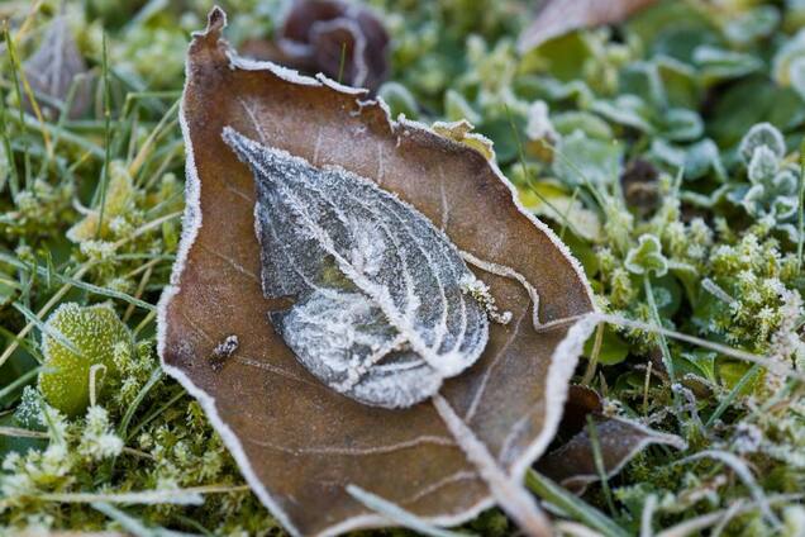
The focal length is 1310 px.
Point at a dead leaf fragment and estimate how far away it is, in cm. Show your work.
Location: (266, 371)
Edge pixels: (194, 41), (482, 508)
Apparent size = √((482 − 194)² + (508 − 41)²) = 549 px
Physical size ≈ 7.9 cm
Distance = focal length × physical size ÷ apparent size = 1310 × 7.9 ÷ 549 = 18.9 cm
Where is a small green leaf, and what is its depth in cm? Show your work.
Location: (91, 347)
Edge pixels: (56, 408), (101, 304)
Apparent size = √((101 − 56)² + (408 − 304)²) = 113 px
Physical size ≈ 1.7 cm
Distance = focal length × physical size ÷ apparent size = 1310 × 1.7 ÷ 113 = 19.7 cm
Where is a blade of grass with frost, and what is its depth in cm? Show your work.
Location: (105, 138)
Edge pixels: (98, 237), (105, 34)
Apparent size = √((105 − 98)² + (237 − 34)²) = 203 px
Physical size ≈ 3.4 cm
Distance = focal length × physical size ÷ apparent size = 1310 × 3.4 ÷ 203 = 21.9 cm
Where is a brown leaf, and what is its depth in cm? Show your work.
Location: (608, 437)
Edge pixels: (537, 462), (677, 436)
Apparent size = √((677 − 537)² + (462 − 436)²) = 142 px
Physical size ≈ 2.0 cm
Distance = focal length × physical size ÷ apparent size = 1310 × 2.0 ÷ 142 = 18.5 cm
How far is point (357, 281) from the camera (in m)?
0.191
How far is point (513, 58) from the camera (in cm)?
29.1
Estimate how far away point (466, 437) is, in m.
0.176
